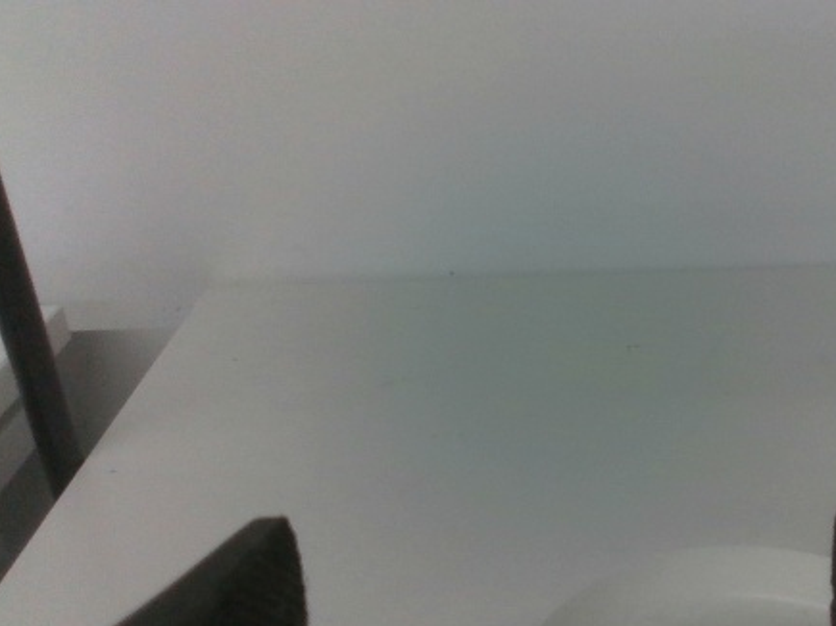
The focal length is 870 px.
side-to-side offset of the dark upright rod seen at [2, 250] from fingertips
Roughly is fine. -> The sideways correction needed to align the end effector with the dark upright rod seen at [2, 250] is 26 cm to the left.
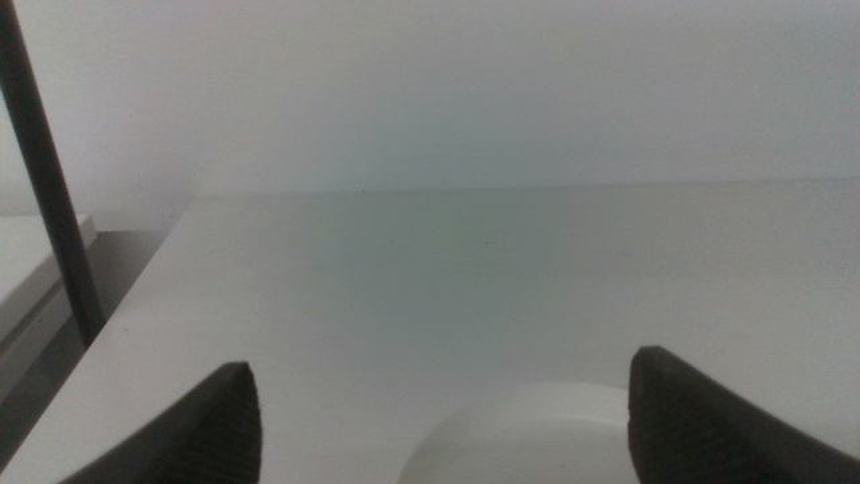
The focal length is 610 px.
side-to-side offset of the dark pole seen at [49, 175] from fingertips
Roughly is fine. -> The sideways correction needed to align the end effector with the dark pole seen at [49, 175] is 26 cm to the left.
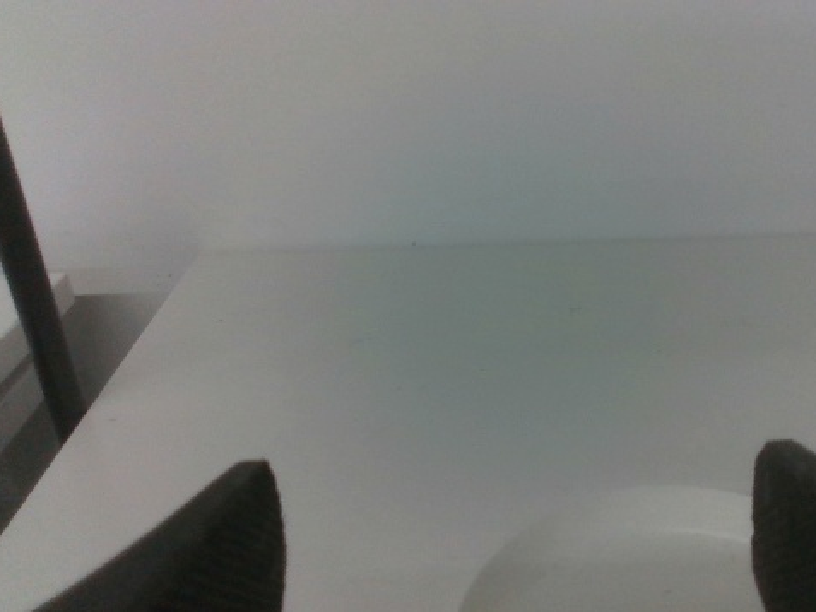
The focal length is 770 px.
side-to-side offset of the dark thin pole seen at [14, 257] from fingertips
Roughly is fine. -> The sideways correction needed to align the end effector with the dark thin pole seen at [14, 257] is 26 cm to the left.
